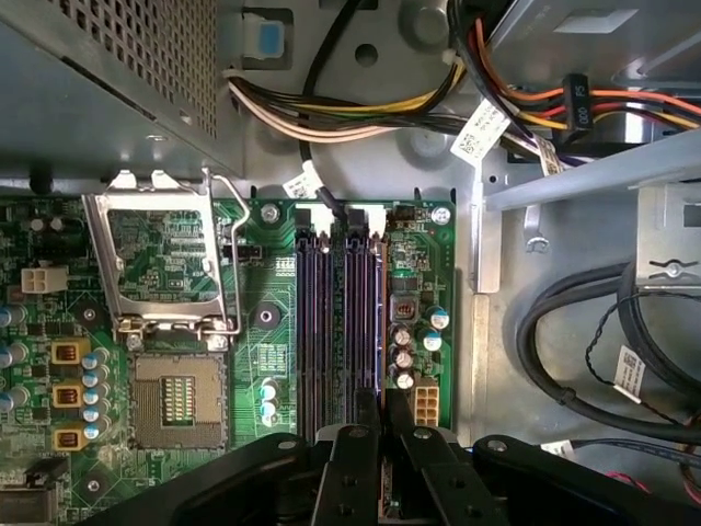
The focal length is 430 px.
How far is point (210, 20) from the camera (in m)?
0.143
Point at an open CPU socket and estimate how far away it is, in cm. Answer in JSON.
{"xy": [176, 401], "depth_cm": 18.5}
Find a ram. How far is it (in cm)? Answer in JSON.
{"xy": [375, 328], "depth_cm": 17.7}
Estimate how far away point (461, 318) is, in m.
0.198
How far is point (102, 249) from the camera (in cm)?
16.5
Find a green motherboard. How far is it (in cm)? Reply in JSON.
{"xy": [268, 286], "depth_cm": 18.4}
